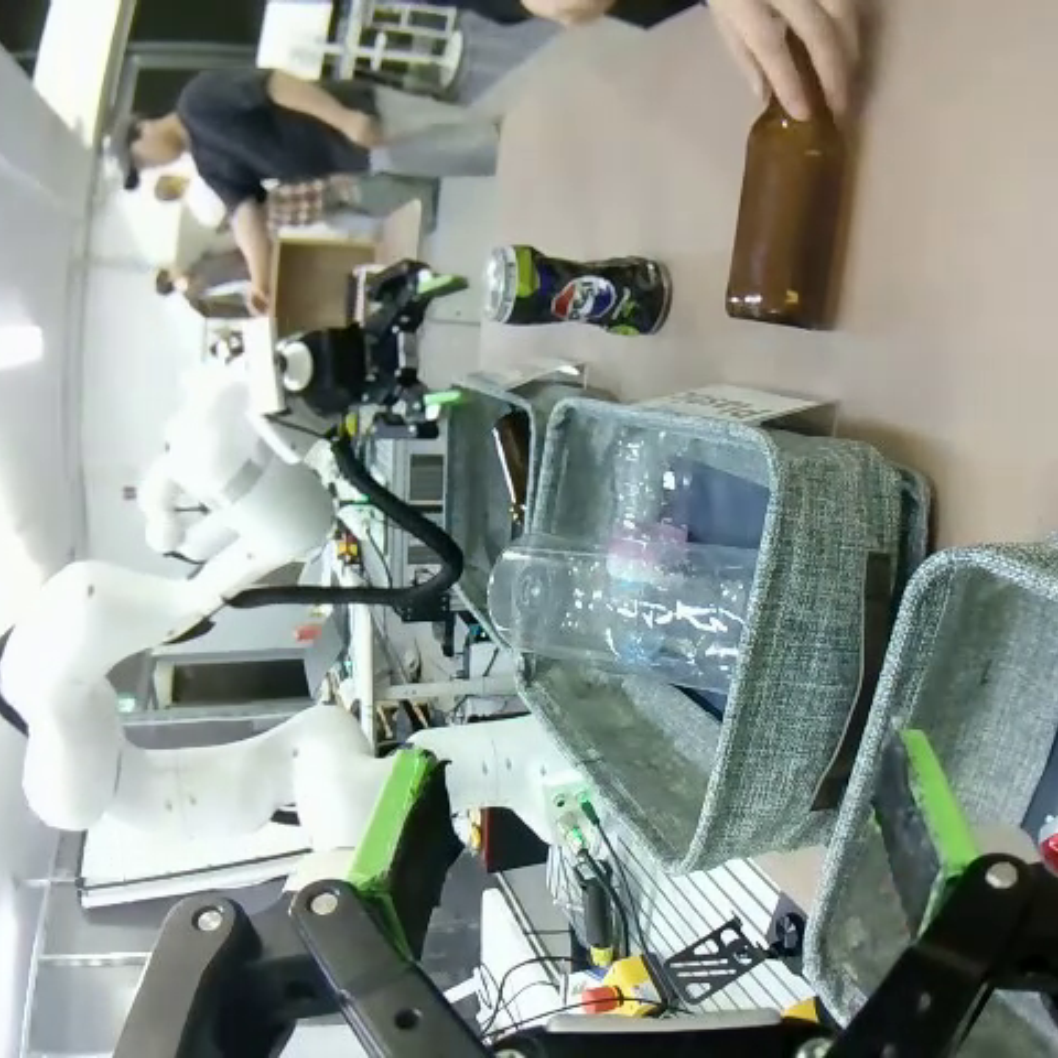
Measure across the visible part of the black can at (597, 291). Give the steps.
True size ≈ 13.6 cm
Edge pixels: (488, 281), (670, 299)
Size in the image = √((670 − 488)² + (299 − 281)²) = 183 px
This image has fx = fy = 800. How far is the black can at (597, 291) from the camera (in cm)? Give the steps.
Depth = focal length × true size ÷ size in the image = 800 × 13.6 ÷ 183 = 59.5 cm
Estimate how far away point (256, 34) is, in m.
4.181
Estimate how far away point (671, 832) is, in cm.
40.7
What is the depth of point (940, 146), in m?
0.347
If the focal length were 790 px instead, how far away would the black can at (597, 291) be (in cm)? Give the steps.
Depth = focal length × true size ÷ size in the image = 790 × 13.6 ÷ 183 = 58.7 cm
